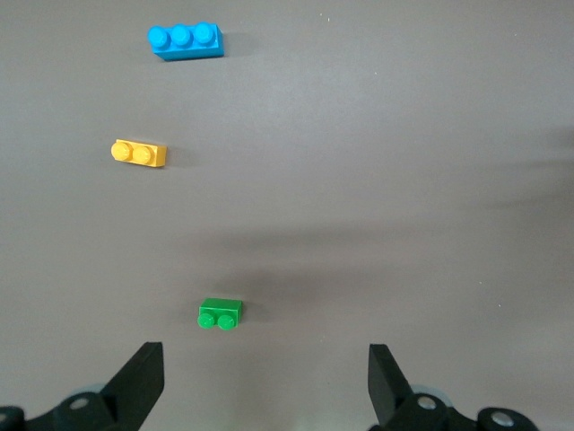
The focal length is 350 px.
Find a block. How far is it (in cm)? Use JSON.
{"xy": [200, 40], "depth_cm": 47.0}
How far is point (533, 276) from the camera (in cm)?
57.1
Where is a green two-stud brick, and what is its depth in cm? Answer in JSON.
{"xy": [218, 312], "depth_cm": 55.6}
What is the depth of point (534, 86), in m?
0.517
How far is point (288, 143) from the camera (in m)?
0.541
